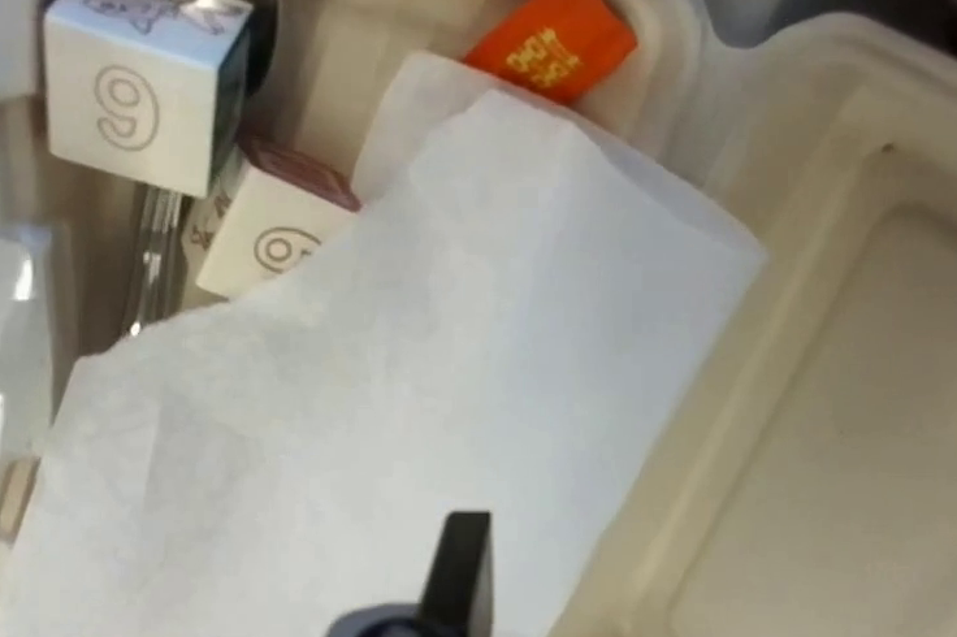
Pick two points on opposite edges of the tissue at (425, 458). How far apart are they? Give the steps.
Real span ≈ 12.5 cm
Edge pixels: (179, 316), (592, 555)
Apparent span = √((592 - 179)² + (555 - 316)²) = 477 px
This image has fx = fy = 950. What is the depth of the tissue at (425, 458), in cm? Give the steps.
Depth = focal length · real span / apparent span = 950 · 12.5 / 477 = 24.9 cm
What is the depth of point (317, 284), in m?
0.221
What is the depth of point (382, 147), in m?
0.227
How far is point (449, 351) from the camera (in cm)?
24.9
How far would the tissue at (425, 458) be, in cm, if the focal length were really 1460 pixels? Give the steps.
Depth = focal length · real span / apparent span = 1460 · 12.5 / 477 = 38.3 cm
